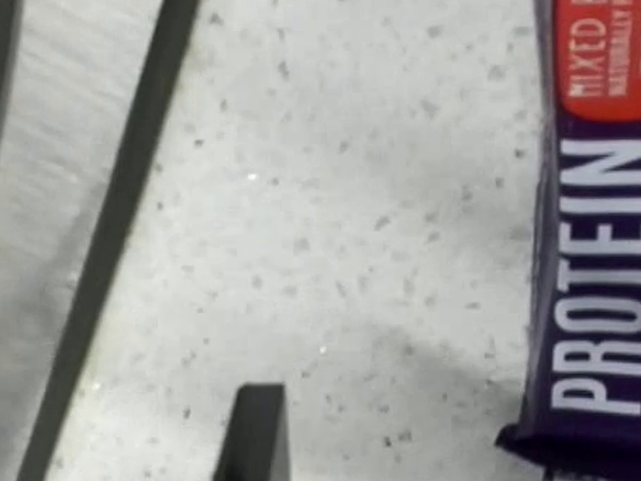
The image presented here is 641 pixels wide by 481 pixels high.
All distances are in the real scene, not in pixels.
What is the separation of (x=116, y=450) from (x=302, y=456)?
0.166 ft

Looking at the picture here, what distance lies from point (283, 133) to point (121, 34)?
0.038 metres

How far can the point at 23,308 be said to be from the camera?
251 millimetres

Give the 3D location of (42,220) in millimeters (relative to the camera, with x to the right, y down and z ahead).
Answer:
(-63, -4, 240)

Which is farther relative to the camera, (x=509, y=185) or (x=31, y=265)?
(x=31, y=265)

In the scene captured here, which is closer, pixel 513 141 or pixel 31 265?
pixel 513 141

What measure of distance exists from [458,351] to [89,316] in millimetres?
89

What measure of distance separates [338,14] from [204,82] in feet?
0.107

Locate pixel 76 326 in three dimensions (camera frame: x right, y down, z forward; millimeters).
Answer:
(-59, 21, 251)

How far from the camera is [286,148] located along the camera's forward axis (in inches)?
8.78

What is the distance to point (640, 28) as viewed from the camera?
0.182 meters

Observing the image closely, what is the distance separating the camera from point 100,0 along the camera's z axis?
215mm

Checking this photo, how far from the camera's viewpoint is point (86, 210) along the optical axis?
0.773 ft

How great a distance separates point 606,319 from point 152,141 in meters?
0.104

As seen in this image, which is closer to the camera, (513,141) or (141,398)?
(513,141)

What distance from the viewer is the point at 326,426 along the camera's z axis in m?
0.248

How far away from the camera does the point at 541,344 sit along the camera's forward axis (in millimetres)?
208

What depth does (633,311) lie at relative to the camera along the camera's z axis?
0.198 meters

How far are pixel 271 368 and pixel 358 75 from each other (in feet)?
0.243

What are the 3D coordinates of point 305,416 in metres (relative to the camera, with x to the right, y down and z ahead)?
(-0.004, 0.043, 0.248)

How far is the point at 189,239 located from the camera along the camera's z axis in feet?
0.779
